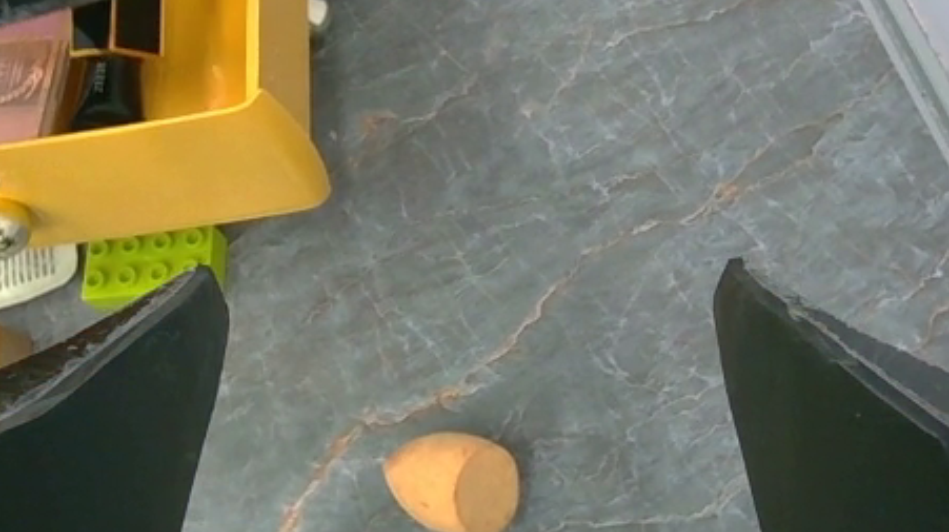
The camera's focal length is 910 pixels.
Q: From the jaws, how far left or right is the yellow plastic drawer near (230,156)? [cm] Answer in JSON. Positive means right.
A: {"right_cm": -8.1}
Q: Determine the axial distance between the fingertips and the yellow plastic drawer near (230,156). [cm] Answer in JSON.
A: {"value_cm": 11.8}
